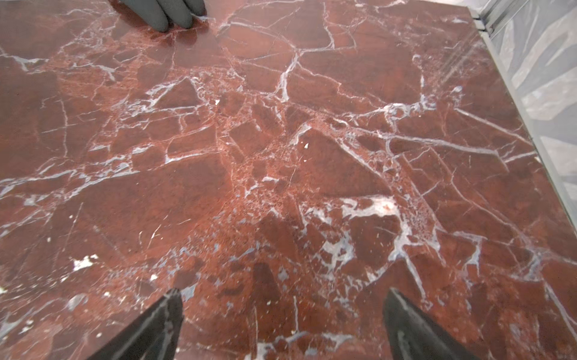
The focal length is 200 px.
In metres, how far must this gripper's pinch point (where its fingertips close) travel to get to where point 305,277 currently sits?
0.064

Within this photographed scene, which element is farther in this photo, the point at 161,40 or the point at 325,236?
the point at 161,40

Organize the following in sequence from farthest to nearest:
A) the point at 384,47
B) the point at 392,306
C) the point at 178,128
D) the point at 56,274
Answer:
the point at 384,47, the point at 178,128, the point at 56,274, the point at 392,306

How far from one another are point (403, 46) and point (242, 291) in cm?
33.7

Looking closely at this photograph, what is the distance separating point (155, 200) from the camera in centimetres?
16.9

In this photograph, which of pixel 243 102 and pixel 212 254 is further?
pixel 243 102

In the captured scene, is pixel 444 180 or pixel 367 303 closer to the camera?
pixel 367 303

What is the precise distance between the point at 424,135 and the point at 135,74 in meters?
0.318

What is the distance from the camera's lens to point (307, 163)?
0.193 metres

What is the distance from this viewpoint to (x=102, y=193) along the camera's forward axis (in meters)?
0.168

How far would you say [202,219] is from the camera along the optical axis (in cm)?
16.6

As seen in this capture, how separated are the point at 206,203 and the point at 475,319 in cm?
22.4

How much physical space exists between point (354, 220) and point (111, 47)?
1.044 ft

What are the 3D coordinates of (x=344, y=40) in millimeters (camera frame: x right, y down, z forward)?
(83, -175, 269)

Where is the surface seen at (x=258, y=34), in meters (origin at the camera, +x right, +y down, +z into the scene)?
(-0.030, -0.176, 0.261)

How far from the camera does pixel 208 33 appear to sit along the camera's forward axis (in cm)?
25.4

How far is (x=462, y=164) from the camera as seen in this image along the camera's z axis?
20.6 cm

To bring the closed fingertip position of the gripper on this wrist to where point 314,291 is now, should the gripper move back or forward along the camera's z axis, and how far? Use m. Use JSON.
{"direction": "forward", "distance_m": 0.056}

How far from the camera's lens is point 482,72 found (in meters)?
0.265

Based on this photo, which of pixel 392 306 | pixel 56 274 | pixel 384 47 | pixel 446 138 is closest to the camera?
pixel 392 306

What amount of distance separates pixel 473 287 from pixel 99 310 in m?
0.277

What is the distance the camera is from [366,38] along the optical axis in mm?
274

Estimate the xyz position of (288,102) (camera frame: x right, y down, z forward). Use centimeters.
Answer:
(0.7, -7.9, 22.0)

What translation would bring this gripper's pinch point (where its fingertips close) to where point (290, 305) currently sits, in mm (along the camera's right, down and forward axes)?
(5, 34, 51)

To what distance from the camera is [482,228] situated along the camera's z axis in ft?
0.593

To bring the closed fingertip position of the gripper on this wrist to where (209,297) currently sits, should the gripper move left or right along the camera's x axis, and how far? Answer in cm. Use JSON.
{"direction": "left", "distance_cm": 5.2}

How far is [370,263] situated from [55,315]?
0.224 m
